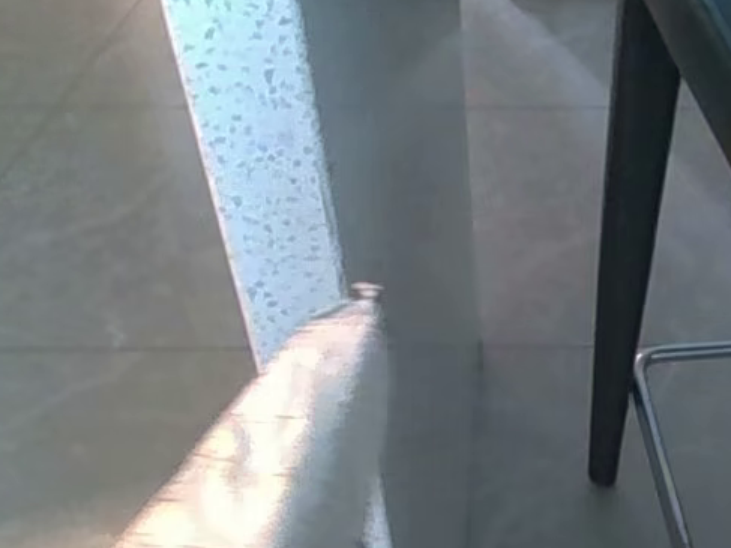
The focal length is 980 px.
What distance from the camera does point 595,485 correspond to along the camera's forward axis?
925mm

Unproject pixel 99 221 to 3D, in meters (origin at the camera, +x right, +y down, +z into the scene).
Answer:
(-0.337, -0.064, 1.401)

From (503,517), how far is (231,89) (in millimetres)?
684

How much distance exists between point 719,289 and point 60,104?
1.076m

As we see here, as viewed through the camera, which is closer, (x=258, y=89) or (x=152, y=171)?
(x=258, y=89)

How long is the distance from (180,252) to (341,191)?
3.277 feet

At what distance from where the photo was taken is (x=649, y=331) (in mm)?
1103

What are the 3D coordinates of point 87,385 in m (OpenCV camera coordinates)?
(-0.291, 0.124, 1.133)

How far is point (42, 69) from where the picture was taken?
1.792 meters

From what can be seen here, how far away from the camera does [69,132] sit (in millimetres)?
1610

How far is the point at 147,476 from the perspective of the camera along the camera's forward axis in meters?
1.015

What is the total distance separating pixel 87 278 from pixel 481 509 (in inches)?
24.24

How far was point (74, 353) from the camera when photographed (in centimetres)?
118.3

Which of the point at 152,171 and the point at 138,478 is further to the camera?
the point at 152,171

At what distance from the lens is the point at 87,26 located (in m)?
1.930

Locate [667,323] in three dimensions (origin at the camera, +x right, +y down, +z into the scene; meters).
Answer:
(0.355, 0.056, 1.109)

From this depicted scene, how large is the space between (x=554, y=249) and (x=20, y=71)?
3.306ft

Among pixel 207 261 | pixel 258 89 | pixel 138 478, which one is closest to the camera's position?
pixel 258 89

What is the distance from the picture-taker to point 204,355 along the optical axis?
3.784 feet

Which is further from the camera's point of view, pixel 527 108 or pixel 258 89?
pixel 527 108

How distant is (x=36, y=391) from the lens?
113.7cm

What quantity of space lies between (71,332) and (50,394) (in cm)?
10.4

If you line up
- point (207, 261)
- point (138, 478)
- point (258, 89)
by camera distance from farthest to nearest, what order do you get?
point (207, 261) → point (138, 478) → point (258, 89)
